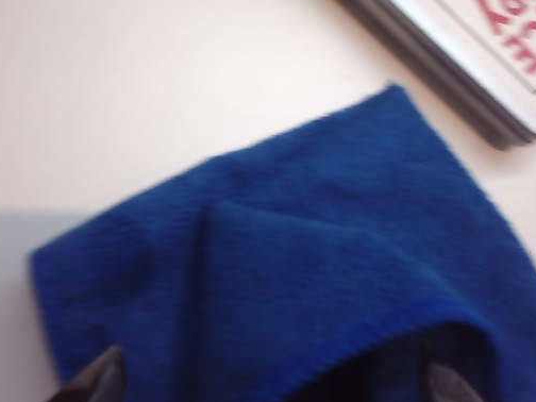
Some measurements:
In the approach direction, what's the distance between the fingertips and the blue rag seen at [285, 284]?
24 mm.
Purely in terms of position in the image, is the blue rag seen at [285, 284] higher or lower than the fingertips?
Higher.
